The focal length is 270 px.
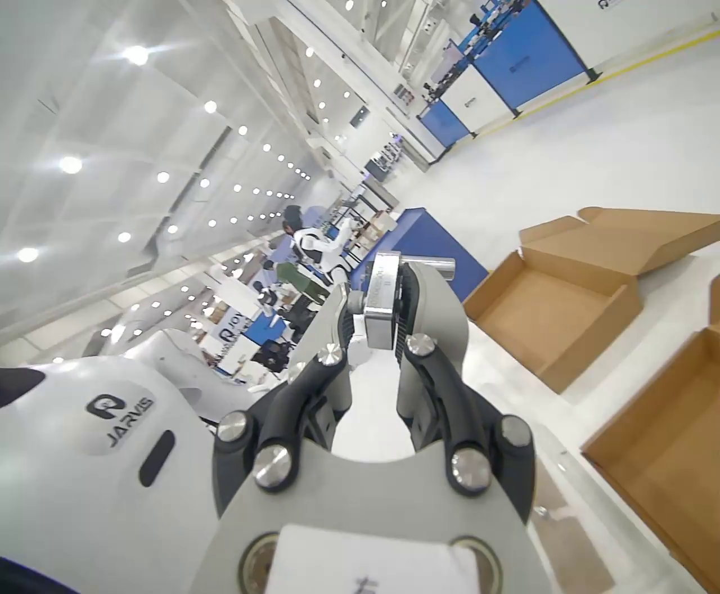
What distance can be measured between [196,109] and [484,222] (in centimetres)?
398.2

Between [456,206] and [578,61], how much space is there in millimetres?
2003

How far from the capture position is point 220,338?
4537 mm

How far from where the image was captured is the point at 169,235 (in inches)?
195.17

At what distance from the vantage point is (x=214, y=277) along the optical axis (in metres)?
5.457

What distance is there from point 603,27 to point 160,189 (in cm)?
574.6

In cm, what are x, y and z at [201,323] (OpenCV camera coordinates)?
(-340.8, 79.9, 531.2)

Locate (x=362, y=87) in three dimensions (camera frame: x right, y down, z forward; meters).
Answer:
(-0.108, -3.263, 4.363)

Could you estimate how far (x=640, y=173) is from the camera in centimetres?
153.9

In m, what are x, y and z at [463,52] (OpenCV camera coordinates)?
(1.378, -3.426, 3.825)

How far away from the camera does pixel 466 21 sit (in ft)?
12.151

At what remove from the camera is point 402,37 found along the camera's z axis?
190.78 inches

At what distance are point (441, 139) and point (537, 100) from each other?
81.70 inches

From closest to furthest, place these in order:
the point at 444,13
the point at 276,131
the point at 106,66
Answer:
1. the point at 106,66
2. the point at 444,13
3. the point at 276,131

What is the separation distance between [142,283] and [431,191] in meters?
5.636

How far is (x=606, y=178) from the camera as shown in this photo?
5.737 ft

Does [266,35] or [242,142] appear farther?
[242,142]

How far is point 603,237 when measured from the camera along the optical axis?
0.595m

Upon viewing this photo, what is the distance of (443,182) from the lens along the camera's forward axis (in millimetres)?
4844

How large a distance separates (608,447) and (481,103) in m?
5.313

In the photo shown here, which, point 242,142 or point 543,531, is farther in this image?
point 242,142

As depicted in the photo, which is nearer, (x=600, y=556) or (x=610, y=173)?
(x=600, y=556)

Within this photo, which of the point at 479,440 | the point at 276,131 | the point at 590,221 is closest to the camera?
the point at 479,440
